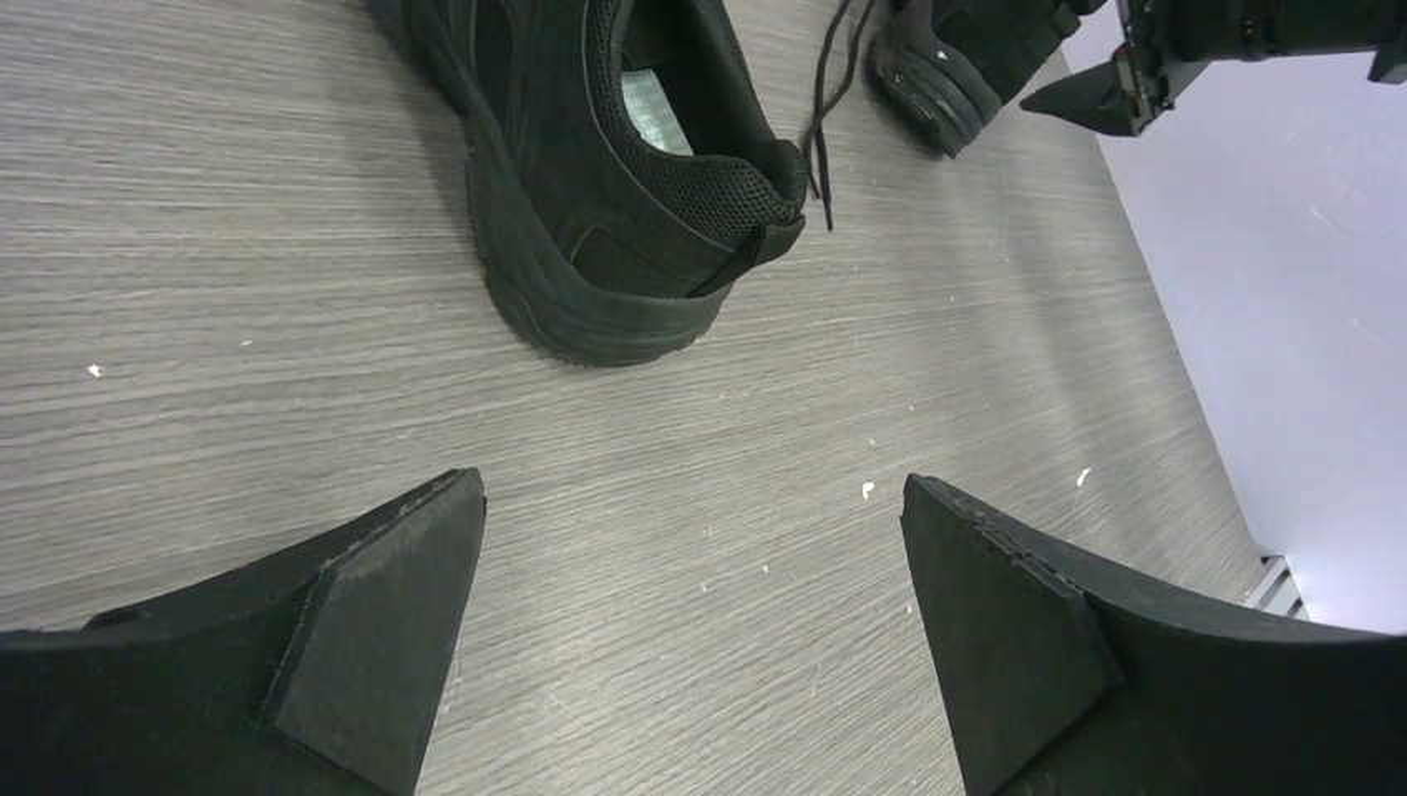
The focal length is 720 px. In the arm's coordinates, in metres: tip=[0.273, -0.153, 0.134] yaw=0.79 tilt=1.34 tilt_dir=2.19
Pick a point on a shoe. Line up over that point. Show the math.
Shoe: at (637, 181)
Where the gripper would land: (485, 574)
Gap right in the picture ≈ 0.000 m
Gap up in the picture ≈ 0.100 m
Picture right, in the arm's axes = (cos(yaw), sin(yaw)) = (cos(0.79), sin(0.79)) = (0.704, 0.710)
Picture up, in the arm's axes = (-sin(yaw), cos(yaw)) = (-0.710, 0.704)
Move = gap right × picture right + gap up × picture up = 0.000 × (0.704, 0.710) + 0.100 × (-0.710, 0.704) = (-0.071, 0.070) m
Goal = tip + move = (0.273, -0.153) + (-0.071, 0.070) = (0.202, -0.083) m
Length of the move = √((-0.071)² + 0.070²) = 0.100 m
Lined up before the move (within 0.02 m)? 0.100 ≥ 0.02, so no
